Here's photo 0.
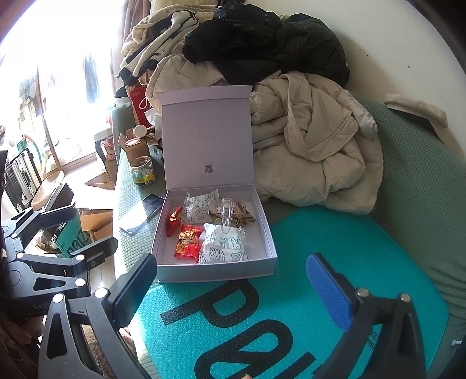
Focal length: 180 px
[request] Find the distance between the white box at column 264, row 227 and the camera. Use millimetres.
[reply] about 364 mm
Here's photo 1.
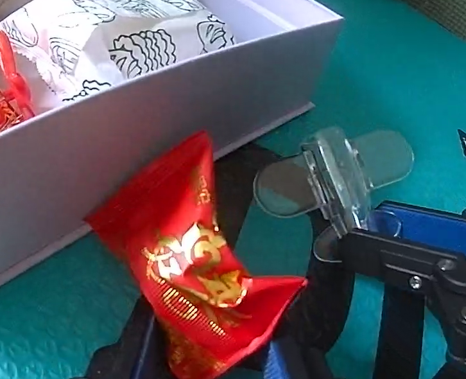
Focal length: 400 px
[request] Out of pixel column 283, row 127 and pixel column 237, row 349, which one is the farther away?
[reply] pixel column 283, row 127
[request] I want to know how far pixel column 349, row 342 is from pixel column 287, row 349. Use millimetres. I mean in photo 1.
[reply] about 64 mm
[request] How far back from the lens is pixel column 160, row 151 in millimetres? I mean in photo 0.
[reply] about 665 mm
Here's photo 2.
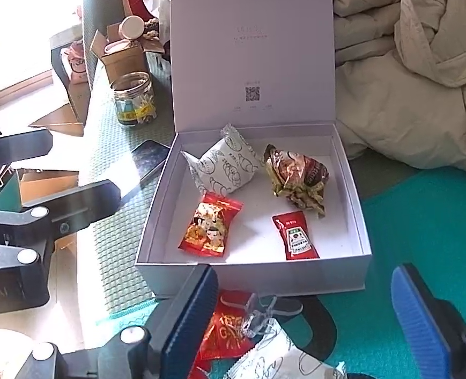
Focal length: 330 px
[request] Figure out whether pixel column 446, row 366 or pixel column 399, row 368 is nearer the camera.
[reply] pixel column 446, row 366
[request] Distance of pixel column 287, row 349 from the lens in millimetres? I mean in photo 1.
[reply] about 93 mm
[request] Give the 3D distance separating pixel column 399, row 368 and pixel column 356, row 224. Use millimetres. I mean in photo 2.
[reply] about 156 mm
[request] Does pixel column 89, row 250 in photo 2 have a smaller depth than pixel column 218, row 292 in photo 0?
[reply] no
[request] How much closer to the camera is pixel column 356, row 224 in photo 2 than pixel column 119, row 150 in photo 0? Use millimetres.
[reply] 568 mm
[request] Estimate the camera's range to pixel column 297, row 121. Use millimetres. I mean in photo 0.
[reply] about 406 mm
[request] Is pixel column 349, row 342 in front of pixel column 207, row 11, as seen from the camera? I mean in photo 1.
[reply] yes
